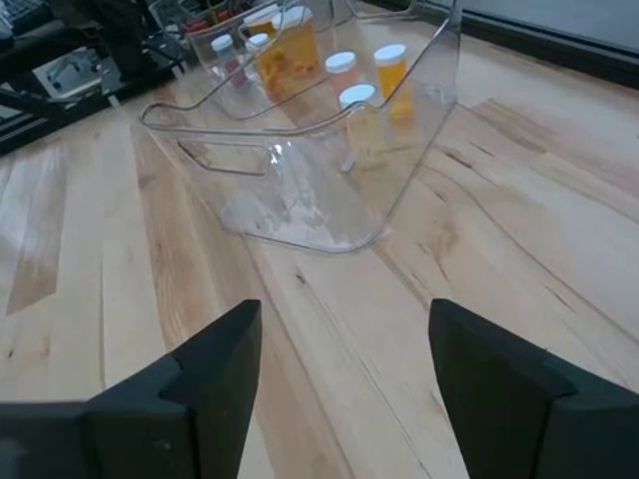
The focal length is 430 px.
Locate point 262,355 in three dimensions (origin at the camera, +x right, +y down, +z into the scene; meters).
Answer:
(-0.034, 0.070, 0.260)

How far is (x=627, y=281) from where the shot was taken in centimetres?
24.1

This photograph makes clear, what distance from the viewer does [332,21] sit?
1.684 ft

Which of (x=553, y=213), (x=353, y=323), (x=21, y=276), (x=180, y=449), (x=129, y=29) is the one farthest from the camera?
(x=129, y=29)

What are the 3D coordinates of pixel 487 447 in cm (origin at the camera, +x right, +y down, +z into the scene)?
(3.0, 3.7, 7.8)

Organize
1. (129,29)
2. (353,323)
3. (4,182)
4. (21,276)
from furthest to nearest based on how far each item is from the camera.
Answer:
(129,29) > (4,182) > (21,276) > (353,323)

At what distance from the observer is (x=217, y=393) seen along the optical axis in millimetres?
74

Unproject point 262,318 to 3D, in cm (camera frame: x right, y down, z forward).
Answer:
(-3.7, 5.1, 28.1)

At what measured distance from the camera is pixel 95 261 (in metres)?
0.370

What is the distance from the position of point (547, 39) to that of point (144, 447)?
0.488 m

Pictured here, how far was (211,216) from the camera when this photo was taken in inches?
14.81

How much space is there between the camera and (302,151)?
0.243 meters

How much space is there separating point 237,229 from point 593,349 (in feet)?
0.801

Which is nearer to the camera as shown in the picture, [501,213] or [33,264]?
[501,213]

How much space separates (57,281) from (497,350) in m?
0.385

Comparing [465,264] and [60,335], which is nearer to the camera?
[465,264]

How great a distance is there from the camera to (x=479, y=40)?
49.7 cm

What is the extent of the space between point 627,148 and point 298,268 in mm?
246

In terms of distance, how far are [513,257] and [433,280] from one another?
50 millimetres

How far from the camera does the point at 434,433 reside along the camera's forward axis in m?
0.207

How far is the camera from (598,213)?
280 millimetres

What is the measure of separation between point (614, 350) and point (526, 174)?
0.473ft

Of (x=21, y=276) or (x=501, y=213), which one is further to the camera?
(x=21, y=276)
